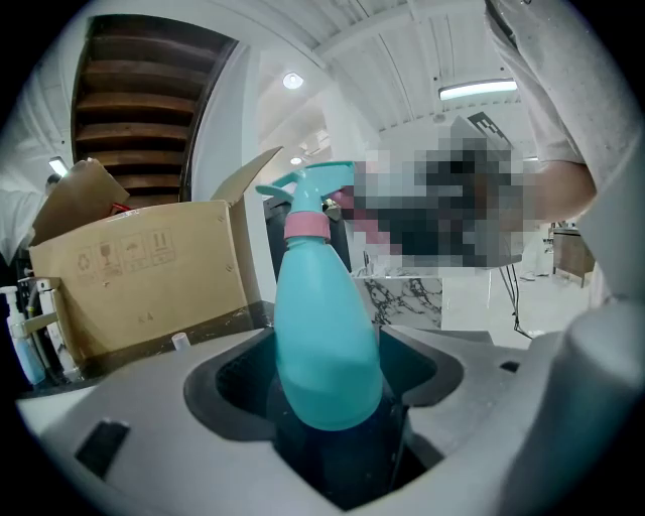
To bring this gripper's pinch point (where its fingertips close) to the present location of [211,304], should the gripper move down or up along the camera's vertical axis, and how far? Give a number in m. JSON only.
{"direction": "down", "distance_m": 0.066}

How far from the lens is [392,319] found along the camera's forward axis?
608mm

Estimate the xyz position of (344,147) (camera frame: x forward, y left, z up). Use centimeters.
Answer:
(115.3, -16.8, 93.4)

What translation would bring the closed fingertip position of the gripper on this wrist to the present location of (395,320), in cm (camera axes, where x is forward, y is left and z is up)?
(49.1, -30.1, -23.4)

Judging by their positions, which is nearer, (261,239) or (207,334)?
(207,334)

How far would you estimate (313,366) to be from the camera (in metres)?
0.07

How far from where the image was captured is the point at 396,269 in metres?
0.96

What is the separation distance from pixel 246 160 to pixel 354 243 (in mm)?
967

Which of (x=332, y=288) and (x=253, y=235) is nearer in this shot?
(x=332, y=288)

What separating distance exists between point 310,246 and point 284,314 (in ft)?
0.13

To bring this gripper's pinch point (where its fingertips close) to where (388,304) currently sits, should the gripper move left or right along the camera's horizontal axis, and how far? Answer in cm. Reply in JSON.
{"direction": "right", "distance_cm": 26.8}

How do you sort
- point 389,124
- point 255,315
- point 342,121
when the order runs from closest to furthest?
point 255,315
point 342,121
point 389,124

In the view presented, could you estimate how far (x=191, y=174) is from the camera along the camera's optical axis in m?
1.52

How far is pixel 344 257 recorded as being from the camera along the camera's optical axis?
1.35m

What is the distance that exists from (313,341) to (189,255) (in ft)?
1.15

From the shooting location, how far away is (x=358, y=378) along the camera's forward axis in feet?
0.22

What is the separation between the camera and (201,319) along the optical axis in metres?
0.29

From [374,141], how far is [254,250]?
276.4 centimetres

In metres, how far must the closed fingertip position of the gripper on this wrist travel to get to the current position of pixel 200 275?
0.34

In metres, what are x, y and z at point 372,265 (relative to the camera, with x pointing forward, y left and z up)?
(0.938, -0.302, -0.065)

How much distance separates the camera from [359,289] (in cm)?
69.0

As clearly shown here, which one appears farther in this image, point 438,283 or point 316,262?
point 438,283

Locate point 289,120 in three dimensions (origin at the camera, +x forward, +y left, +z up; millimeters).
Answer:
(3061, 886, 3426)

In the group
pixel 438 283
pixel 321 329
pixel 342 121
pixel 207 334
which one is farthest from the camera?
pixel 342 121

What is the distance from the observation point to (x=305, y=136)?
3643mm

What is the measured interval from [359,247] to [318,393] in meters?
1.22

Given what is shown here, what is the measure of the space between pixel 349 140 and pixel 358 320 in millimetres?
1461
